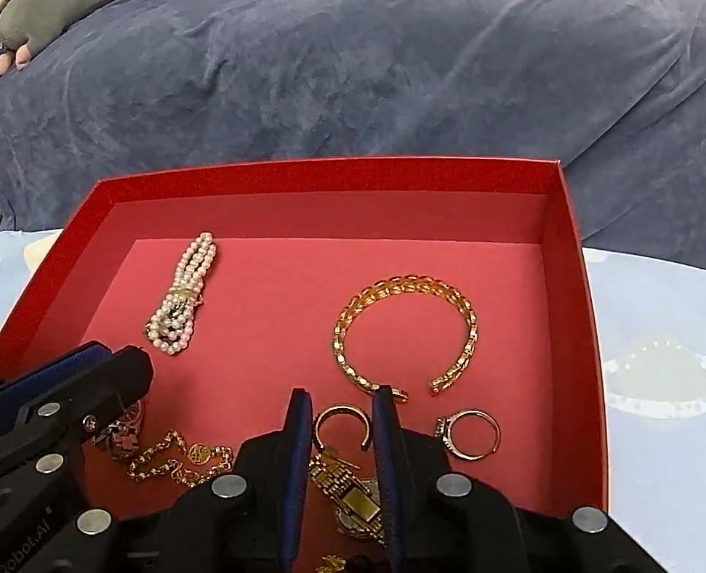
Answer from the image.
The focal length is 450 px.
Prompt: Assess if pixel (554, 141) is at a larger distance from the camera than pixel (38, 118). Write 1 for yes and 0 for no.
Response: 0

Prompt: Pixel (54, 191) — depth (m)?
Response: I'd estimate 0.811 meters.

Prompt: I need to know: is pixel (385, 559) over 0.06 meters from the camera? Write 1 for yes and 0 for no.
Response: 1

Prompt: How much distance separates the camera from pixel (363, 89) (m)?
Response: It's about 0.562 meters away.

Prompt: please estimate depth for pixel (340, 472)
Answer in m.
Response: Roughly 0.146 meters.

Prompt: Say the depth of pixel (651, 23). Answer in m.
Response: It's 0.416 meters away.

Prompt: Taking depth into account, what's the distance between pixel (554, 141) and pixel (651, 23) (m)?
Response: 0.231 meters

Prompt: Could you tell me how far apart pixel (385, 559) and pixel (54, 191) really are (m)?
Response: approx 0.999 meters

